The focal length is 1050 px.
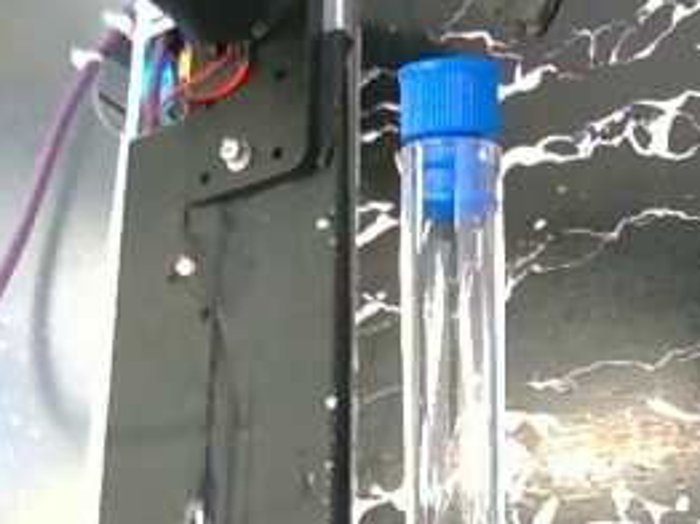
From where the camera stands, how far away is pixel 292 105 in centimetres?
47.4

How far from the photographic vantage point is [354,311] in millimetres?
424

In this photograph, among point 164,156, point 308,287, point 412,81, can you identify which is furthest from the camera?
point 164,156

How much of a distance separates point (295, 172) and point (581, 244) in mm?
139

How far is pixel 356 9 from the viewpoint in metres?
0.491

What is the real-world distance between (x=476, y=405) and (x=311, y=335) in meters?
0.303

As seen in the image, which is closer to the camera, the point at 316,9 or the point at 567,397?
the point at 567,397

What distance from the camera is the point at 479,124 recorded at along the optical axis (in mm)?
130

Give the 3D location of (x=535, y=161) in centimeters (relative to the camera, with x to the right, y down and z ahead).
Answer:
(7.1, -3.8, 40.2)

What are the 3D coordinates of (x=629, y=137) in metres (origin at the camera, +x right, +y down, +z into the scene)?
(0.102, -0.045, 0.383)

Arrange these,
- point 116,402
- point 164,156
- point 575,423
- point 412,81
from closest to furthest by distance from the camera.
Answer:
point 412,81 < point 575,423 < point 116,402 < point 164,156

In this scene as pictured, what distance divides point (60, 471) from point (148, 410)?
0.055m

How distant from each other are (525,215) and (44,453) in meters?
0.248

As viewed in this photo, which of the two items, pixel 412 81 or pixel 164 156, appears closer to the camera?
pixel 412 81

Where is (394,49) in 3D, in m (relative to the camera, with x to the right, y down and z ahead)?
(0.020, -0.090, 0.468)

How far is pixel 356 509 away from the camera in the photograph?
387 millimetres

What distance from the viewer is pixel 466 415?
0.418 feet

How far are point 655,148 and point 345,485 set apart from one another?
16.9 centimetres

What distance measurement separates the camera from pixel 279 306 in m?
0.444

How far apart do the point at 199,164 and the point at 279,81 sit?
2.06 inches

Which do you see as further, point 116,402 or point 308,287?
point 116,402

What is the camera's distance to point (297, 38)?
1.599 feet

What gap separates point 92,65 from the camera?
0.574 m
